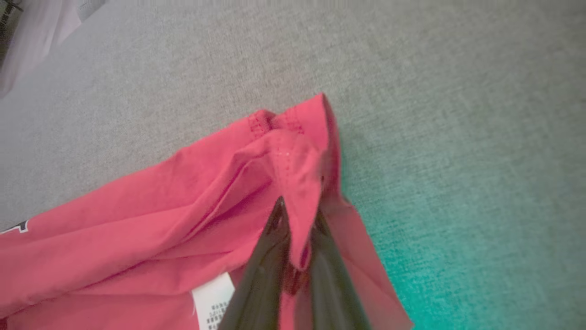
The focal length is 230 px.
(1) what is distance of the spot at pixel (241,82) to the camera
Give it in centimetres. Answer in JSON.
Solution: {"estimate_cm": 13.0}
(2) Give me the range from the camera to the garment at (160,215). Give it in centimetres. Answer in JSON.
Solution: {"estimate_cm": 11.6}
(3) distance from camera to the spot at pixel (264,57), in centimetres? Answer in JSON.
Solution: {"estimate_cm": 12.9}
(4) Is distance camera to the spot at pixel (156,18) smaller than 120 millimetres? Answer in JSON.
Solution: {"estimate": false}
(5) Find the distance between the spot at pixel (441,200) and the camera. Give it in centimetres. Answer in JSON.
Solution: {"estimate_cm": 9.0}
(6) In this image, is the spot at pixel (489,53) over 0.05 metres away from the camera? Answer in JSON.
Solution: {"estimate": true}
